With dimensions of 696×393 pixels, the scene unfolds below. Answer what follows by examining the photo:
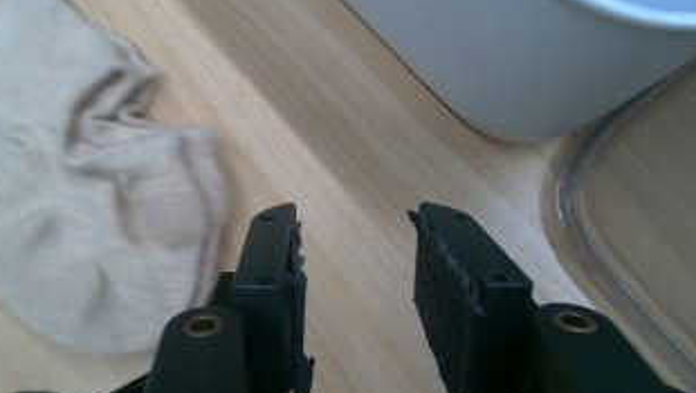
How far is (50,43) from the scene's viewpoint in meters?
0.174

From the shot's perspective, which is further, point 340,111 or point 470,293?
point 340,111

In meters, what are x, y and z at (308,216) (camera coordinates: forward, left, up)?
(0.162, 0.013, -0.007)

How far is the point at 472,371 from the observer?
0.074m

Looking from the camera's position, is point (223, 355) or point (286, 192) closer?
point (223, 355)

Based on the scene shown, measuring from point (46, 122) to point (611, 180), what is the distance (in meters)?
0.196

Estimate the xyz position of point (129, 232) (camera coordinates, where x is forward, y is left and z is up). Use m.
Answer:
(0.158, 0.073, -0.012)

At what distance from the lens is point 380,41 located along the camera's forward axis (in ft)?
0.585

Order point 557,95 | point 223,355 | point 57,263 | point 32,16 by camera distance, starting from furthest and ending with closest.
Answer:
point 32,16 > point 57,263 > point 557,95 > point 223,355

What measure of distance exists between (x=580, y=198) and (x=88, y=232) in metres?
0.164

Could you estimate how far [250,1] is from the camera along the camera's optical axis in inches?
7.11

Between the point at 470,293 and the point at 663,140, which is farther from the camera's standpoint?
the point at 663,140

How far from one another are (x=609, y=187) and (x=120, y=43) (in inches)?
7.02

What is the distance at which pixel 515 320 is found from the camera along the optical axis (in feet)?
0.236

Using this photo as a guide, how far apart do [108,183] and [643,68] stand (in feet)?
0.511

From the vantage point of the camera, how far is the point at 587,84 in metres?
0.115

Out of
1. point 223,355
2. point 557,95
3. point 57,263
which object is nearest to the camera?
point 223,355

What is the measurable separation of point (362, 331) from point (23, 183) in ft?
0.414

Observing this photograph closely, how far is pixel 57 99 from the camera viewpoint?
6.63 inches

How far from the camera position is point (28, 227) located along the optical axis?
0.157 meters

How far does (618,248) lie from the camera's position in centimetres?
16.3

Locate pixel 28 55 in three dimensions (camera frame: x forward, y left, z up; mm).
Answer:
(172, 118, 52)

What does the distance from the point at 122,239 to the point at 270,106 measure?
68 millimetres
